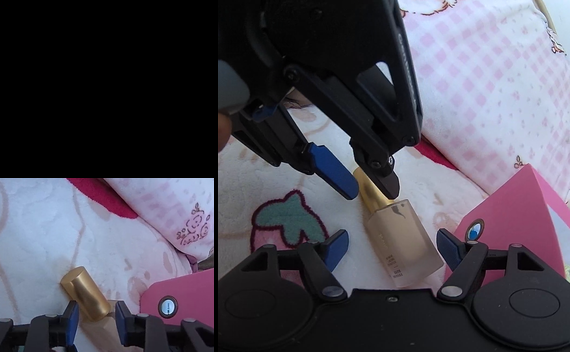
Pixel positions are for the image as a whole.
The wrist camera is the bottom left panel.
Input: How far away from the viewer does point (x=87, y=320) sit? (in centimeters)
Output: approximately 18.4 centimeters
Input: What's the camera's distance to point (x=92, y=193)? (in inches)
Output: approximately 8.7 inches
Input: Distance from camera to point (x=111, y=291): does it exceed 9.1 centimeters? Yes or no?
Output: yes
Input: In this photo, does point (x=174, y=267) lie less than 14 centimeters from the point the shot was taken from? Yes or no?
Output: no
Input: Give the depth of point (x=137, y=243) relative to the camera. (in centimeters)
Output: approximately 27.6 centimeters
